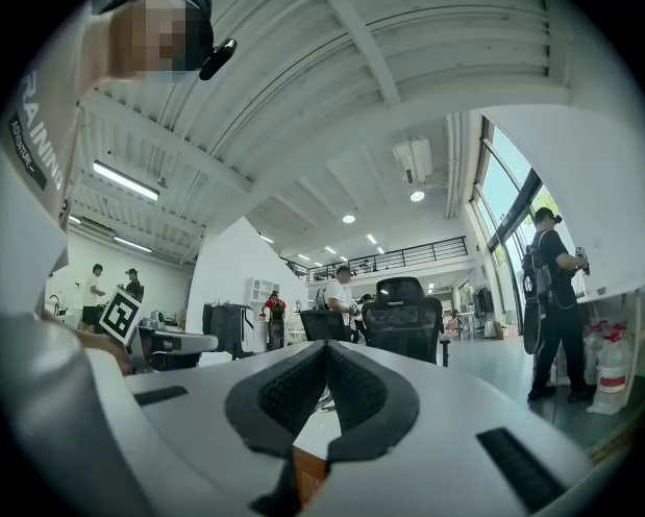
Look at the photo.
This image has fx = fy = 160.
[INFO] depth of pixel (440, 183): 14.4 feet.
[INFO] farther object (pixel (352, 227) | pixel (202, 211)): Pixel (352, 227).
[INFO] depth to pixel (389, 249): 21.2 feet.
[INFO] deeper of pixel (427, 187) and pixel (366, 244): Pixel (366, 244).
